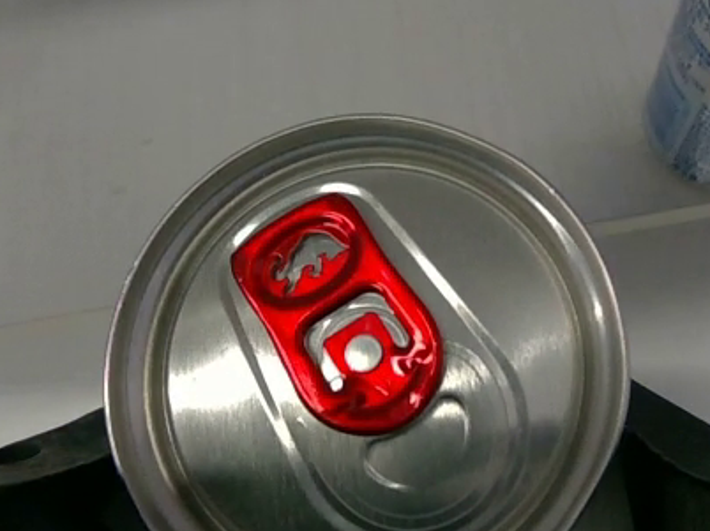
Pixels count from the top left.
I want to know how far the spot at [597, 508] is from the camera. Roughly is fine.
8 centimeters

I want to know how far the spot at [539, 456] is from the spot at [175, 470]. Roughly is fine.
4 centimeters

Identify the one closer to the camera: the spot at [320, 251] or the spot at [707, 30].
The spot at [320, 251]

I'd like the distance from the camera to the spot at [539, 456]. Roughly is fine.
7 centimeters

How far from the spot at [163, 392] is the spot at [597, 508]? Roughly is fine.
5 centimeters

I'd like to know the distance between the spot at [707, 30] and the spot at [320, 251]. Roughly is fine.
13 centimeters

